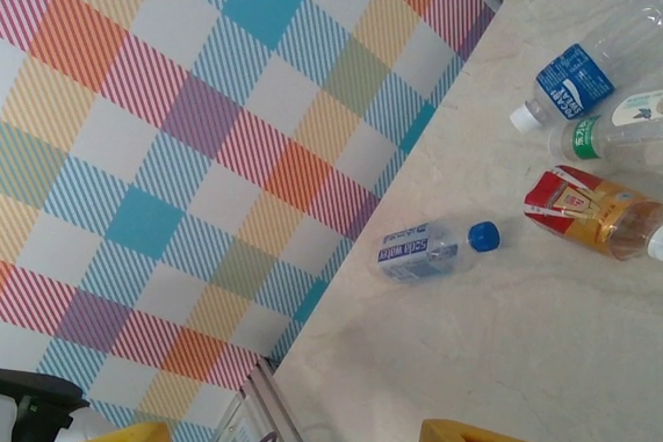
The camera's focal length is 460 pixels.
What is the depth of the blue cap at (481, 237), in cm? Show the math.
Physical size: about 3.3 cm
Endpoints: (468, 237), (499, 237)
Size in the image = 499 - 468 = 31 px
Distance = focal length * physical size / size in the image = 460 * 3.3 / 31 = 49.0 cm
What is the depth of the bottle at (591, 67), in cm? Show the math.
Physical size: about 5.9 cm
Endpoints: (577, 44), (609, 94)
Size in the image = sqrt((609 - 577)^2 + (94 - 44)^2) = 59 px
Distance = focal length * physical size / size in the image = 460 * 5.9 / 59 = 46.0 cm
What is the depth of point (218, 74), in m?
0.627
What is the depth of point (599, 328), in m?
0.395
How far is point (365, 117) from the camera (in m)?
0.728
